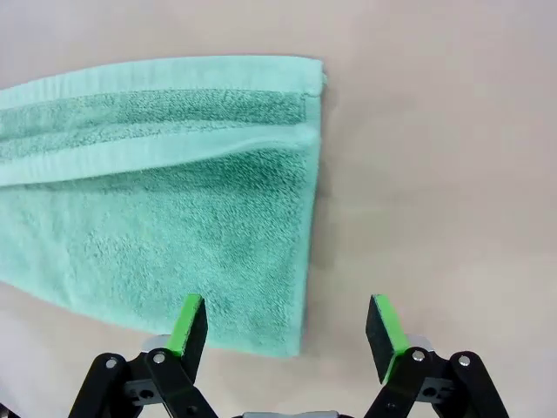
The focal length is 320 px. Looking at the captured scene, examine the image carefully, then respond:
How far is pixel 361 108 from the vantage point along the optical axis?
0.155 meters

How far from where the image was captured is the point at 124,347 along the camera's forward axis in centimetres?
22.4

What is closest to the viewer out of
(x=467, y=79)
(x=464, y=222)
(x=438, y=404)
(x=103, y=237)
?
(x=438, y=404)

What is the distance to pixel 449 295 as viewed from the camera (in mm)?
177

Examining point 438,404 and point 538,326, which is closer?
point 438,404

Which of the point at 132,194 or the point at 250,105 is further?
the point at 132,194

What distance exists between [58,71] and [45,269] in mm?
158

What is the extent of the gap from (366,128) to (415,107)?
3.0 centimetres

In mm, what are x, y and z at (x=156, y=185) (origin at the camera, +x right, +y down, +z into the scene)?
(-74, -18, 177)

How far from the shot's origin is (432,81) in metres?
0.145

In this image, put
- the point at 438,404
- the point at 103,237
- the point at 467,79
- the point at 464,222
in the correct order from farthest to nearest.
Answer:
the point at 103,237
the point at 464,222
the point at 467,79
the point at 438,404

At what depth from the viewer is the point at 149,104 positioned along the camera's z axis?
0.166 m

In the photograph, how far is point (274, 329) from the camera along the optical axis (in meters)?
0.196

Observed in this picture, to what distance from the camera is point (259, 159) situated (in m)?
0.164

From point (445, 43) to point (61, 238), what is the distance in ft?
0.943

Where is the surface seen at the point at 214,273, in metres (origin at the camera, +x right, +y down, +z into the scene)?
(-0.041, 0.036, 0.190)

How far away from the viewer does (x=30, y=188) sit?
19.3cm

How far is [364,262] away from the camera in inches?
6.98

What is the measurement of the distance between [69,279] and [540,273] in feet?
1.159

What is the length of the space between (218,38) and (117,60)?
0.219ft

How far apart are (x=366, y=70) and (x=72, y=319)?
292 mm

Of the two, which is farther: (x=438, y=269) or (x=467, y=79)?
(x=438, y=269)

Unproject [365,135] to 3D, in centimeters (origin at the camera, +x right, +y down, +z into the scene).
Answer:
(4.4, -4.2, 15.8)
